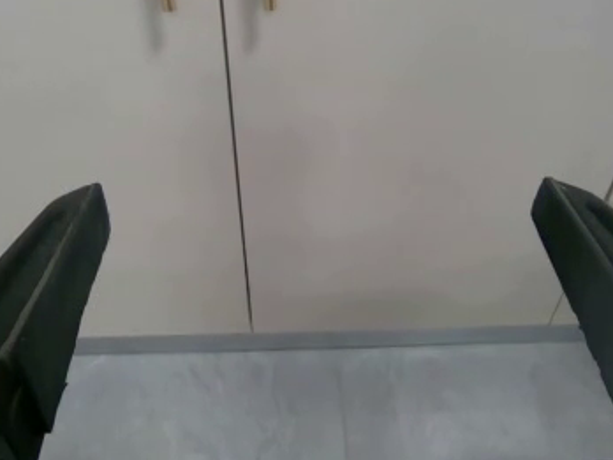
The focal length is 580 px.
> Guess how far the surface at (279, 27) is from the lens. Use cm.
49.0 centimetres from the camera.
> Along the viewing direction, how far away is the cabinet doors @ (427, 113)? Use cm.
Maybe 55.8 centimetres.
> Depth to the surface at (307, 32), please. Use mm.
Depth: 495 millimetres.
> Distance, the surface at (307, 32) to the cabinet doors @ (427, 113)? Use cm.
14.3 centimetres or so.
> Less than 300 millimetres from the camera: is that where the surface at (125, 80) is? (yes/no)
No.
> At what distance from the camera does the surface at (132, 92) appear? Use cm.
Maybe 52.0 centimetres.
